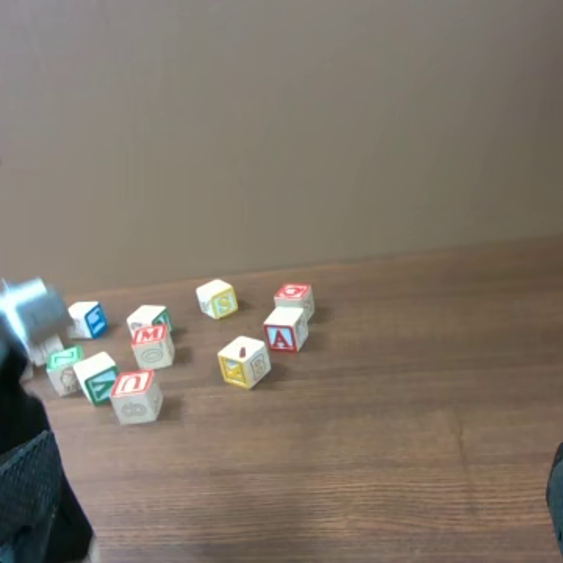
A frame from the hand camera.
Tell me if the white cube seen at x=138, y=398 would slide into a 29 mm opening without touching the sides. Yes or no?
no
